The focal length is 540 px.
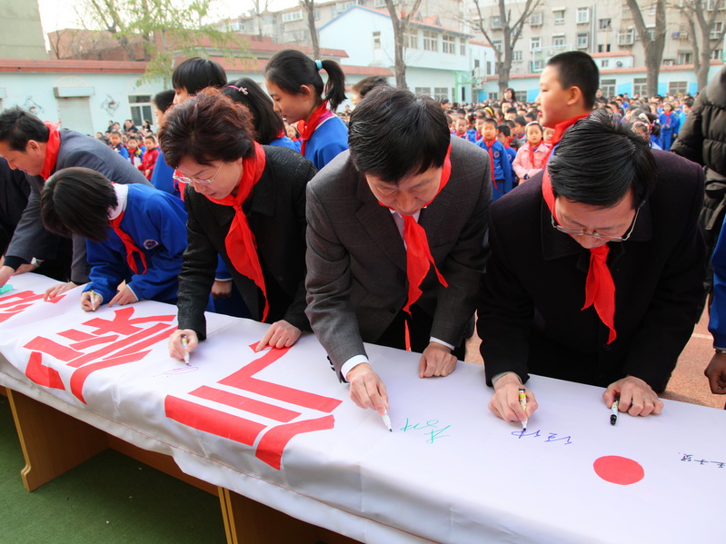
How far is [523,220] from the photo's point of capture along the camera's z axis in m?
1.19

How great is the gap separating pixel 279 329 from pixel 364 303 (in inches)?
11.7

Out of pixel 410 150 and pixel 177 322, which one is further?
pixel 177 322

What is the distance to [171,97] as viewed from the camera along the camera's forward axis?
117 inches

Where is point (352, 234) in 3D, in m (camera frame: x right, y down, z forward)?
(-0.03, -0.09, 1.32)

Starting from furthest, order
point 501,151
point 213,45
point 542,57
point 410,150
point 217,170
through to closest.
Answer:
point 542,57
point 213,45
point 501,151
point 217,170
point 410,150

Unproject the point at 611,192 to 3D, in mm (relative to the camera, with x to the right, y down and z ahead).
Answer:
(436, -141, 941)

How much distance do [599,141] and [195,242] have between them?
4.04 feet

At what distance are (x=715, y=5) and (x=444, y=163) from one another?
80.2 feet

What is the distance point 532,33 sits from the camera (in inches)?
1434

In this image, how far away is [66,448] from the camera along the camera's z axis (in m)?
2.10

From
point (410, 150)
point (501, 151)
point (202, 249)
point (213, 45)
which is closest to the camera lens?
point (410, 150)

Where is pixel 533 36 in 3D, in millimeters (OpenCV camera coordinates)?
(11582, -15950, 36301)

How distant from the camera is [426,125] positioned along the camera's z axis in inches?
40.3

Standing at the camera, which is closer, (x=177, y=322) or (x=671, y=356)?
(x=671, y=356)

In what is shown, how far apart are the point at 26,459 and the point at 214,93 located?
1515 mm

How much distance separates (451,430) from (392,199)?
0.49 metres

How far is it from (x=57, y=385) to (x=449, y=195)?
1.26m

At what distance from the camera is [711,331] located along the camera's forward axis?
128cm

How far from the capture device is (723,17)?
1141 inches

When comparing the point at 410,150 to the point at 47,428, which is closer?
the point at 410,150

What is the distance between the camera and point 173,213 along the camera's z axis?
2.03 meters

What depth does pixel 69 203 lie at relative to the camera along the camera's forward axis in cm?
181
